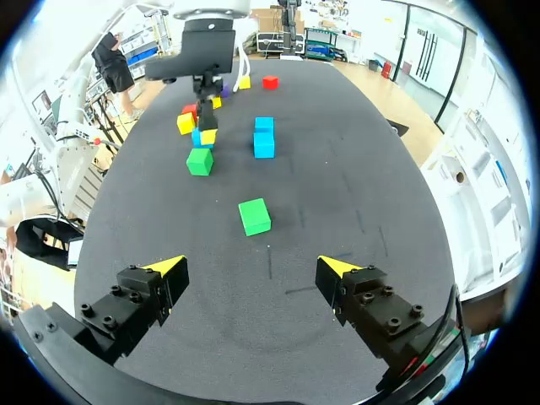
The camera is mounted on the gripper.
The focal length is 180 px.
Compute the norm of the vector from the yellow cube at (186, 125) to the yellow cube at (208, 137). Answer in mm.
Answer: about 130 millimetres
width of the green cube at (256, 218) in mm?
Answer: about 29 millimetres
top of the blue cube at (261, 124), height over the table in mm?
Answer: about 29 millimetres
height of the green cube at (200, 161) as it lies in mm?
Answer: about 30 millimetres
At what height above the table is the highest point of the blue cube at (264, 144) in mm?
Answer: about 30 millimetres
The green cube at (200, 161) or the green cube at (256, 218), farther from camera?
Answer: the green cube at (200, 161)
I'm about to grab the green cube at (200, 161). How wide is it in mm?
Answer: about 40 millimetres
